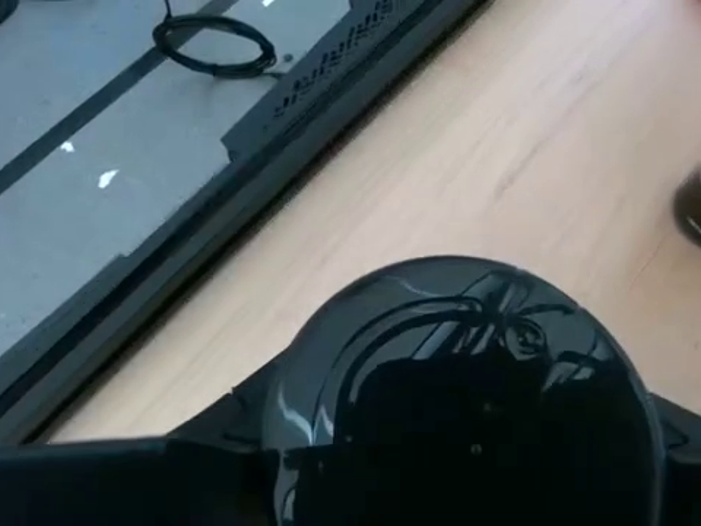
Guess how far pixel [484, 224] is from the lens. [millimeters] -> approximately 180 mm
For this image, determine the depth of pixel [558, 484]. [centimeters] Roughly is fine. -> approximately 5 cm
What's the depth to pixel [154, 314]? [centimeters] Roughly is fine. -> approximately 18 cm
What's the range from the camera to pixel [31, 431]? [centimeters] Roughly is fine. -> approximately 16 cm
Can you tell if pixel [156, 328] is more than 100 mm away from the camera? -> yes
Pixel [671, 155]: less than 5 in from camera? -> no
